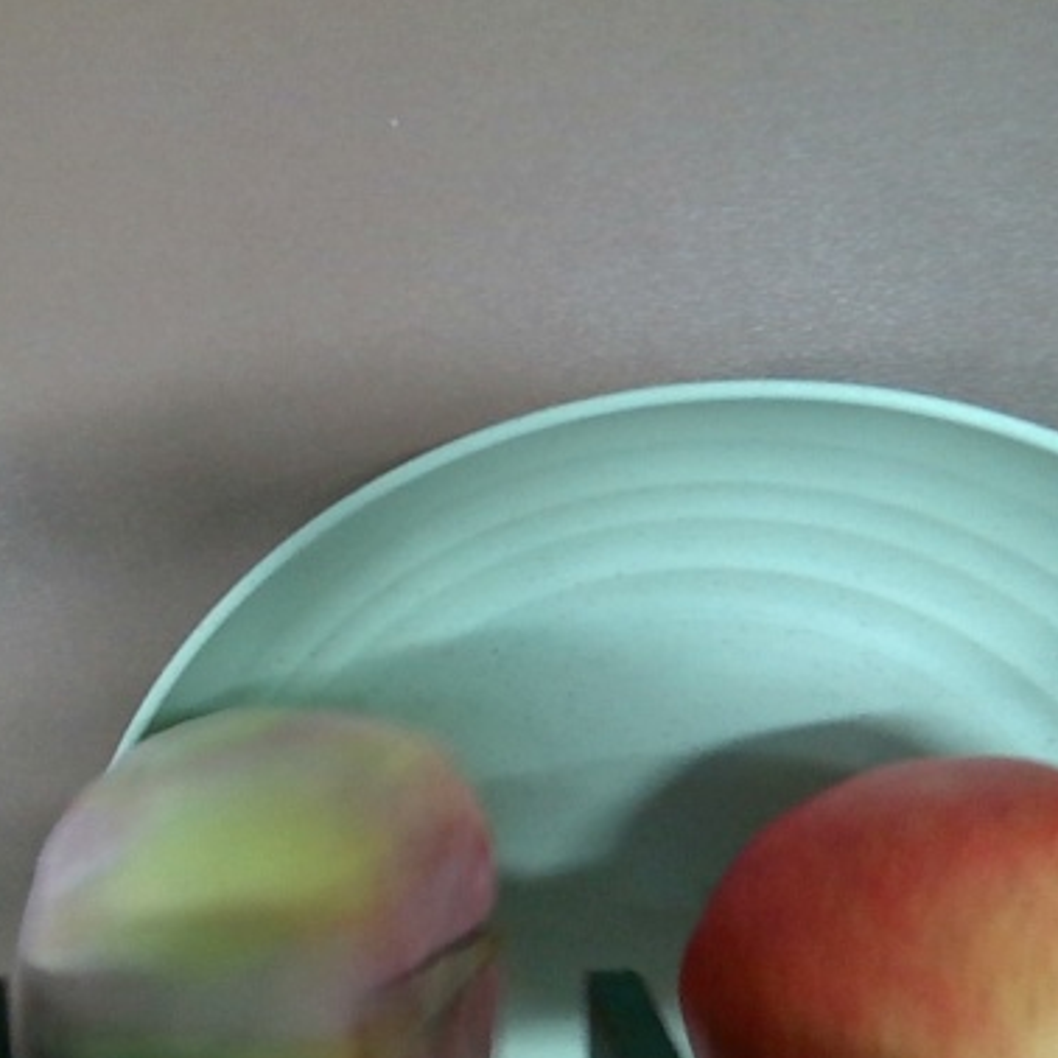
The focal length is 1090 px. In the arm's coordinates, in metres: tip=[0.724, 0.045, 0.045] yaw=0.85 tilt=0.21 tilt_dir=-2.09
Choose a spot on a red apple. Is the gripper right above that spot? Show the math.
Red apple: at (981, 975)
Spot straight below the gripper: (299, 1005)
Error right in the picture: about 0.088 m
Error up in the picture: about 0.021 m
Picture right, in the arm's axes = (cos(yaw), sin(yaw)) = (cos(0.85), sin(0.85)) = (0.660, 0.751)
Picture up, in the arm's axes = (-sin(yaw), cos(yaw)) = (-0.751, 0.660)
Move = error right * picture right + error up * picture up = 0.088 * (0.660, 0.751) + 0.021 * (-0.751, 0.660) = (0.042, 0.080) m
Goal = tip + move = (0.724, 0.045) + (0.042, 0.080) = (0.766, 0.125) m
Length of the move = sqrt(0.042^2 + 0.080^2) = 0.090 m
Lined up (within 0.02 m)? 0.090 >= 0.02, so no
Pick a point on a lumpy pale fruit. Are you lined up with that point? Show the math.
Lumpy pale fruit: at (267, 1017)
Spot straight below the gripper: (299, 1005)
Error right in the picture: about 0.004 m
Error up in the picture: about 0.015 m
Picture right, in the arm's axes = (cos(yaw), sin(yaw)) = (cos(0.85), sin(0.85)) = (0.660, 0.751)
Picture up, in the arm's axes = (-sin(yaw), cos(yaw)) = (-0.751, 0.660)
Move = error right * picture right + error up * picture up = 0.004 * (0.660, 0.751) + 0.015 * (-0.751, 0.660) = (-0.009, 0.013) m
Goal = tip + move = (0.724, 0.045) + (-0.009, 0.013) = (0.715, 0.058) m
Length of the move = sqrt((-0.009)^2 + 0.013^2) = 0.016 m
Lined up (within 0.02 m)? 0.016 < 0.02, so yes
